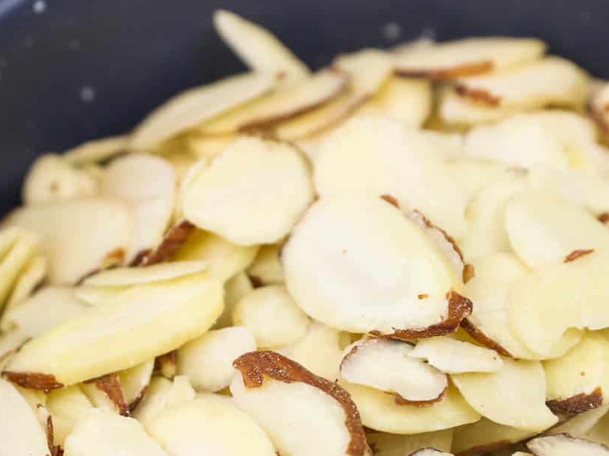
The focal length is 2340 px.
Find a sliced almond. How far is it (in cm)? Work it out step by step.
Location: (124, 331)
Edge pixels: (17, 368), (221, 293)
Span in pixels = √((221 − 17)² + (368 − 293)²) = 217 px
True span ≈ 2.0 cm
Depth = focal length × true span ÷ span in pixels = 2340 × 2.0 ÷ 217 = 21.6 cm
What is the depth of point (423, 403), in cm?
20.7
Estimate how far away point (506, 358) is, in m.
0.212
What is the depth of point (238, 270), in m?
0.226
